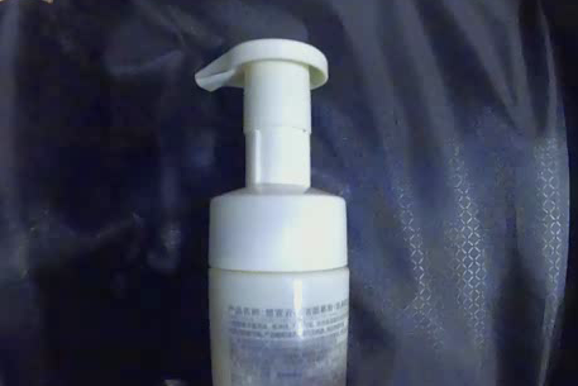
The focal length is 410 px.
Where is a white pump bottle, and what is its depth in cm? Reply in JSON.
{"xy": [280, 319], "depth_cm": 10.7}
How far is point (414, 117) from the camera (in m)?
0.16
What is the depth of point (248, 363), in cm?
10.8
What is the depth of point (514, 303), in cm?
16.2
